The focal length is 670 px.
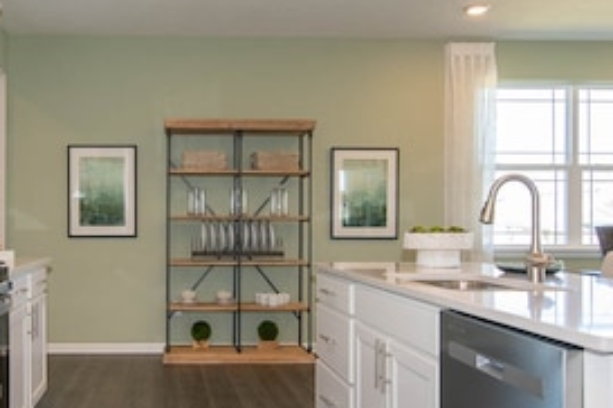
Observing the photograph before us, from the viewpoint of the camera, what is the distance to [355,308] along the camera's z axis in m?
2.92

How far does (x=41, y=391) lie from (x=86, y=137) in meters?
2.29

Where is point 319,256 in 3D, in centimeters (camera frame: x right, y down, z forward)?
(8, 44, 568)

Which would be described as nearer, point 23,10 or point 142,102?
point 23,10

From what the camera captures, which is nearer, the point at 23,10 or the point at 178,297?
the point at 23,10

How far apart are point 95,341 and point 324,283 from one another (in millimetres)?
2606

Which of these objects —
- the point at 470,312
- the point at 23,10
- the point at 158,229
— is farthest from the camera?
the point at 158,229

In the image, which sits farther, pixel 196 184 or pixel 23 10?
pixel 196 184

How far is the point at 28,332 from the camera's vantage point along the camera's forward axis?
330 centimetres

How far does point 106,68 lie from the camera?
17.4 ft

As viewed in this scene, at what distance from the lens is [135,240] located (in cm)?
531

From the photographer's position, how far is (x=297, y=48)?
18.6 ft

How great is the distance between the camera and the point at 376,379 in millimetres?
2632

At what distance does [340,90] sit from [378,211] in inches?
41.4

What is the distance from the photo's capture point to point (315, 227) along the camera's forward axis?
5664 mm

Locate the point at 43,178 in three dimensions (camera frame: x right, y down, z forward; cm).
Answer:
(-213, -21, 517)

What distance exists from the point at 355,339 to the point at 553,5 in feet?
10.9

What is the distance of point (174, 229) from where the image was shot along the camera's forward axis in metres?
5.40

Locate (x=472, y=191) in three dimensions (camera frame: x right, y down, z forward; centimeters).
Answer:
(130, -9, 586)

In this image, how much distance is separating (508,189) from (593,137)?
34.0 inches

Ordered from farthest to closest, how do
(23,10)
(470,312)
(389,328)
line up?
1. (23,10)
2. (389,328)
3. (470,312)

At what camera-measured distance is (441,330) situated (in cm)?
204

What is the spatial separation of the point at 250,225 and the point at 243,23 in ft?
5.10
